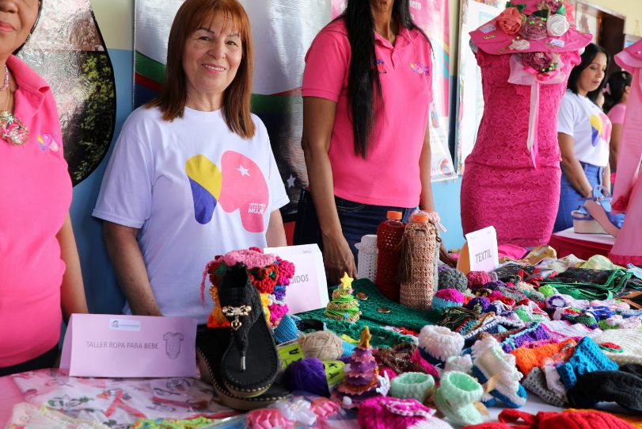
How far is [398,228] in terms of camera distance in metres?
1.73

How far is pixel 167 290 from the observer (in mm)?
1696

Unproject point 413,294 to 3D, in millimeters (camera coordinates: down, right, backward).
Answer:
(202, 232, -1681)

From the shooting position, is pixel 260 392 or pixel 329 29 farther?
pixel 329 29

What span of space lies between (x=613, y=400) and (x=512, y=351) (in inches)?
8.5

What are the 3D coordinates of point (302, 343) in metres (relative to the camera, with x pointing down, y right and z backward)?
(0.26, -0.04, -1.29)

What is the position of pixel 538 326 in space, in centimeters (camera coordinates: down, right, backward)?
(25, 48, -150)

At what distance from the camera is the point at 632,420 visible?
3.73 ft

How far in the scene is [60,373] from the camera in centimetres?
117

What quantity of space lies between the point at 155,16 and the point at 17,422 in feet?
4.98

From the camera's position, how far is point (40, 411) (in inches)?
39.1

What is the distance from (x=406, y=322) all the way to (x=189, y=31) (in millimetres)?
958

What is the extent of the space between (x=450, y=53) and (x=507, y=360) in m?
3.29

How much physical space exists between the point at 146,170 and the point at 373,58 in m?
0.90

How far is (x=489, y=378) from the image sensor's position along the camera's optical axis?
1210 millimetres

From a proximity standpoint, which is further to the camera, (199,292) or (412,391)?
(199,292)

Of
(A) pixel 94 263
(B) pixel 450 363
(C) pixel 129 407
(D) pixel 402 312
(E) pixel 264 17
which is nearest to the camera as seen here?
(C) pixel 129 407

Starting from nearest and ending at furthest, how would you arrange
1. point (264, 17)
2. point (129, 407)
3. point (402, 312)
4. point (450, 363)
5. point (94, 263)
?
point (129, 407) → point (450, 363) → point (402, 312) → point (94, 263) → point (264, 17)

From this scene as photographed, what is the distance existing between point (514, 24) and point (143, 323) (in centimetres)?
214

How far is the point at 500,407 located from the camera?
3.91 feet

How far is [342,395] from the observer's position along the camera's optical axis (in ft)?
3.75

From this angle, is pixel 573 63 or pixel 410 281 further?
pixel 573 63

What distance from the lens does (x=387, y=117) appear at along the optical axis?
7.19 ft
